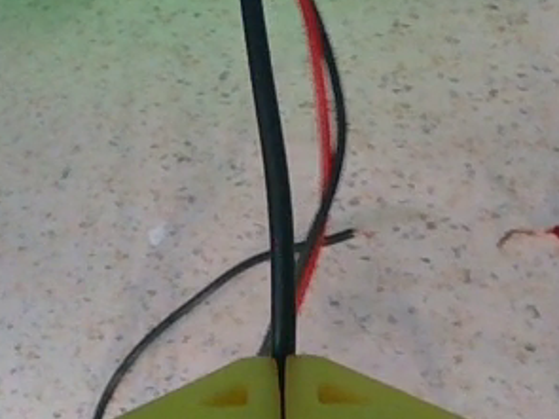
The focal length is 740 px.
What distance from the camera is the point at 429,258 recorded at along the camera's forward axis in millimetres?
241

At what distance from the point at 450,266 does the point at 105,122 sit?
0.17m

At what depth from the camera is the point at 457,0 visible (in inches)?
10.49

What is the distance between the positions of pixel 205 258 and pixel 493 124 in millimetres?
114

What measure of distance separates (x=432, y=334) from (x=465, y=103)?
0.257ft

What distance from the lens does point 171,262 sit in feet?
0.94

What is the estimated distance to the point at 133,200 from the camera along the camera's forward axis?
306 mm

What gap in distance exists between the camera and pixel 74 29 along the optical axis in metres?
0.36

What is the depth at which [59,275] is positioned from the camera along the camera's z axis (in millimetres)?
311

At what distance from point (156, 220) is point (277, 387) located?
219mm

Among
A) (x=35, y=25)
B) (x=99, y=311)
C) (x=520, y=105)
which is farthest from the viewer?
(x=35, y=25)

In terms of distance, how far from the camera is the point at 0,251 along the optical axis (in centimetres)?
33.1

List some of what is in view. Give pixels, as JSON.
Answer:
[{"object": "single black cable", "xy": [256, 40]}]

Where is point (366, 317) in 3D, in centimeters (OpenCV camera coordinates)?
(2.8, 3.4, 24.4)

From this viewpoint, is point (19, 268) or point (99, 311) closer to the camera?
point (99, 311)

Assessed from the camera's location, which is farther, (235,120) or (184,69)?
(184,69)

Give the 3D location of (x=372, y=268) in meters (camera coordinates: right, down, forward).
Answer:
(0.031, 0.019, 0.249)

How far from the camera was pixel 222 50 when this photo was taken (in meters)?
0.31
